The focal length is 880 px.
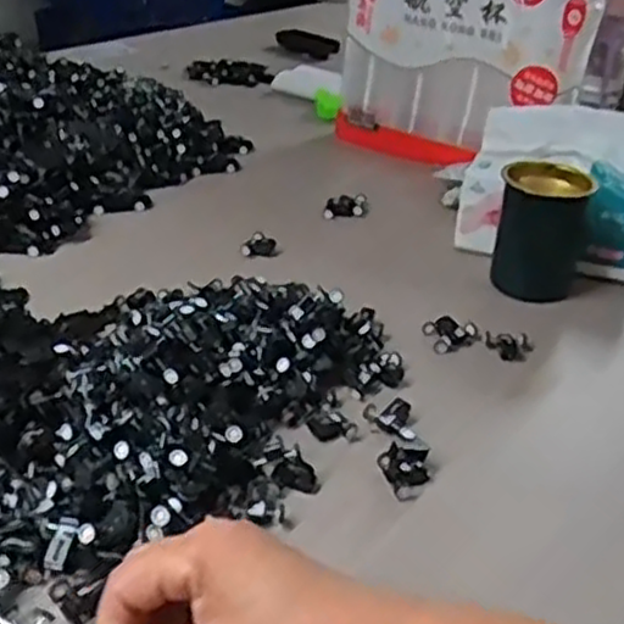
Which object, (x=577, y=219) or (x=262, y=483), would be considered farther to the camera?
(x=577, y=219)

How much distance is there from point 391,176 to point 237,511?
523 mm

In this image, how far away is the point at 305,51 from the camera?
1.392 m

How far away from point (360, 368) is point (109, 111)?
1.556 ft

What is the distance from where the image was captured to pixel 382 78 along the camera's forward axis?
1.014 meters

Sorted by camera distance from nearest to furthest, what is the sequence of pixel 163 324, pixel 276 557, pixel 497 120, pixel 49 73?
pixel 276 557 → pixel 163 324 → pixel 497 120 → pixel 49 73

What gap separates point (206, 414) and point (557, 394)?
10.40 inches

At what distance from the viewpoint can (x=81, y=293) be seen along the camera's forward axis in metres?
0.700

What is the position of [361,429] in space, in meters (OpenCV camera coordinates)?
(0.032, 0.076, 0.572)

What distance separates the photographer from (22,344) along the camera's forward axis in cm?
59.3

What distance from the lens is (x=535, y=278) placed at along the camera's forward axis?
0.747m

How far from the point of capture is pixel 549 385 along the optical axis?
640mm

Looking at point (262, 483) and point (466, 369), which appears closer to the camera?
point (262, 483)

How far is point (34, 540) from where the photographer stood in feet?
1.521

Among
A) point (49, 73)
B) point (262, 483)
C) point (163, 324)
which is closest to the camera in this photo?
point (262, 483)

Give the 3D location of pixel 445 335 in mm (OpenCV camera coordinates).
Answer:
(101, 18, 663)

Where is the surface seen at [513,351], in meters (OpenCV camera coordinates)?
(0.151, 0.030, 0.656)

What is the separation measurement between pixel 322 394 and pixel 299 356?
3.0 cm

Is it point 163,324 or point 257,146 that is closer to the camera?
point 163,324

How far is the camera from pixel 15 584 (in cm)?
45.0

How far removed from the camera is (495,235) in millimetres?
769

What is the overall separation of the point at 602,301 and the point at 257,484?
14.88 inches

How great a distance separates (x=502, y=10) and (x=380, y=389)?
19.06 inches
